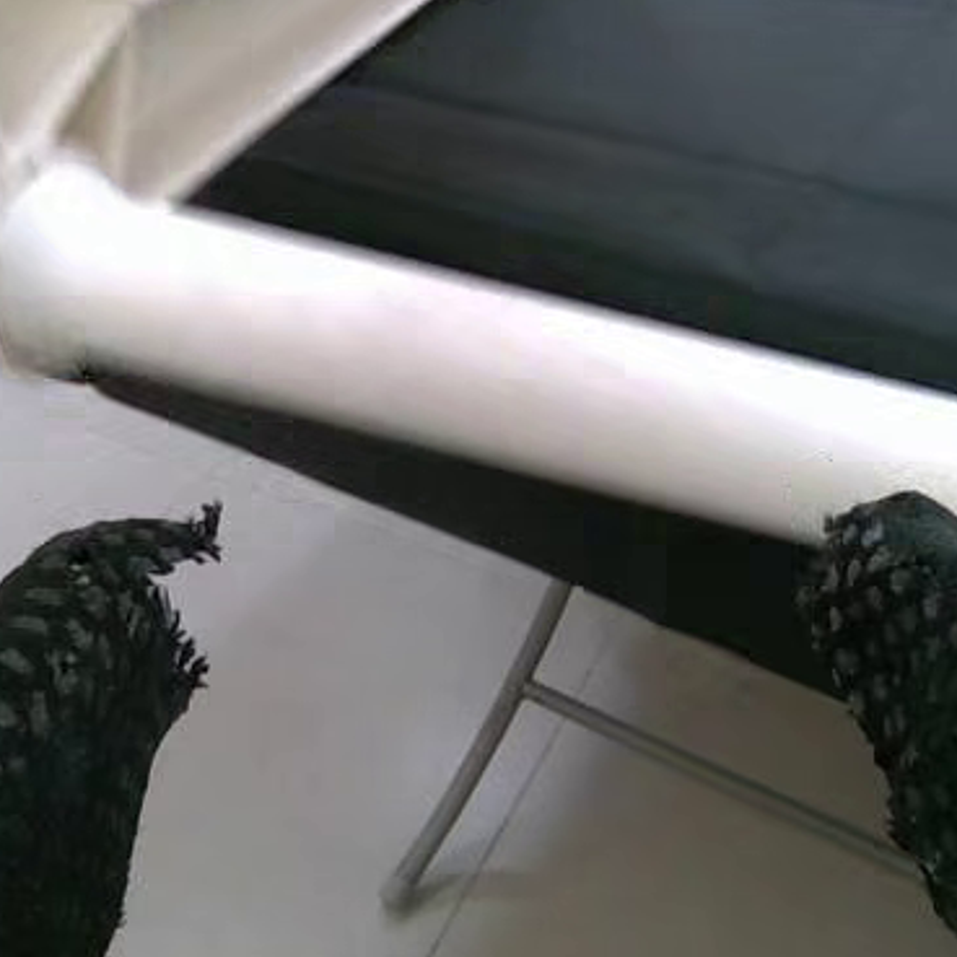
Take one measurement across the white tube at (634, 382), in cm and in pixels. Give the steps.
Actual size ≈ 3.1 cm
Opposite edges: (606, 491), (650, 323)
Apparent size = √((650 − 606)² + (491 − 323)²) = 174 px
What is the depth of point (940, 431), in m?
0.171
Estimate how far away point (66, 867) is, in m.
0.069
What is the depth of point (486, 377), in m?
0.192
